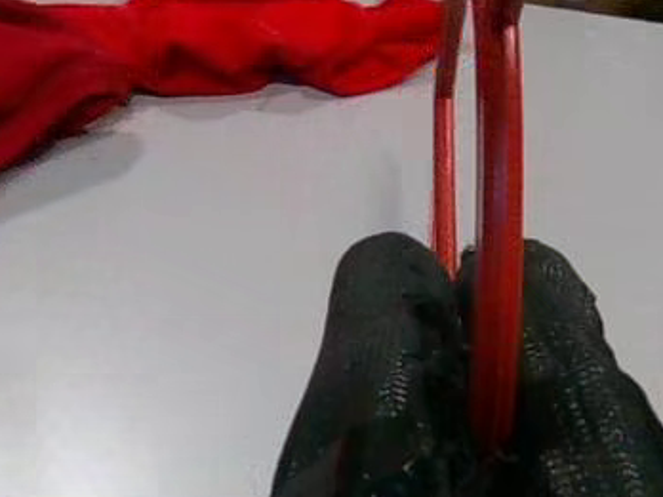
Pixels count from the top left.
So which is further, the point at 35,147 or the point at 536,417?
The point at 35,147.

What is the depth value of the point at 208,250?
33.5 centimetres.

Looking at this photo, what's the depth of the point at 385,6?
53.4 centimetres.

Range to the point at 479,381?
6.3 centimetres.

